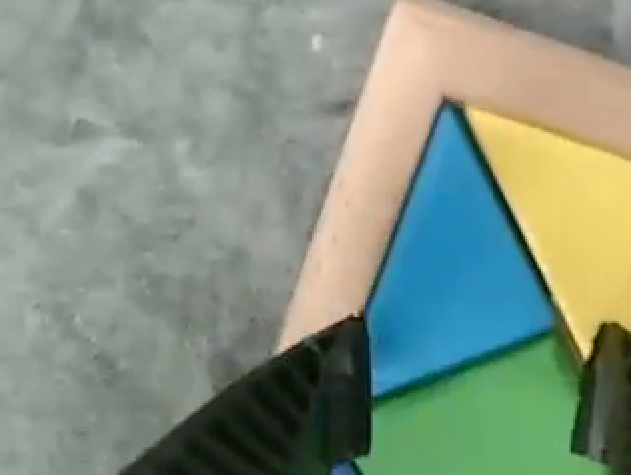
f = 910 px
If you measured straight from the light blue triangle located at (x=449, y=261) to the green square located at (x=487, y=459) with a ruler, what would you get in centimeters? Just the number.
3.4
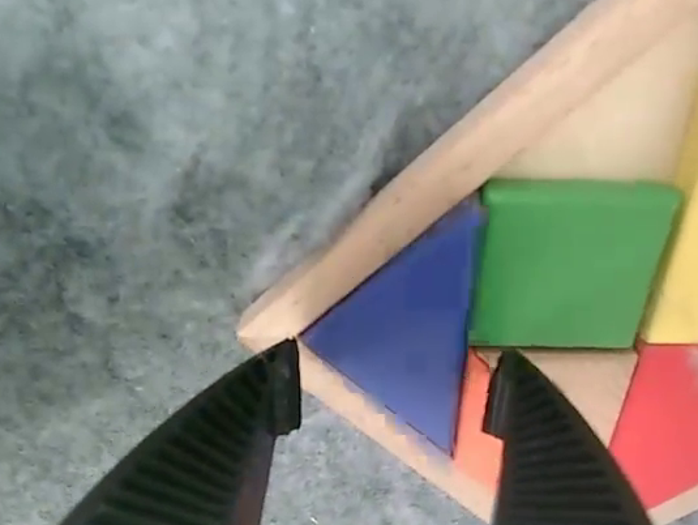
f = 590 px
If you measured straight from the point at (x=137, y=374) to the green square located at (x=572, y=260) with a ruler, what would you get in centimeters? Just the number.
10.4
